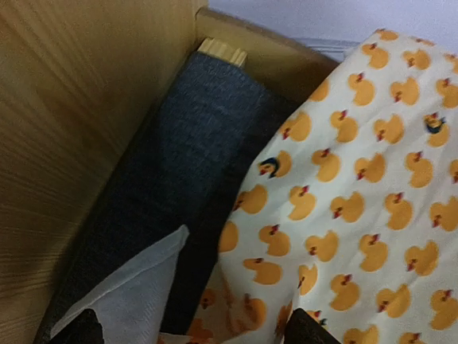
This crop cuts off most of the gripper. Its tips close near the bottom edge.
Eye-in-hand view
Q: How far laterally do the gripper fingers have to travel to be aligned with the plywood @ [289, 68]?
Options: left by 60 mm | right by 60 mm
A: right by 60 mm
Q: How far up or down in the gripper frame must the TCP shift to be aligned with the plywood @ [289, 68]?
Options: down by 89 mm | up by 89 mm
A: up by 89 mm
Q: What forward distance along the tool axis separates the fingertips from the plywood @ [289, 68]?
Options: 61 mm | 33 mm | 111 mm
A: 111 mm
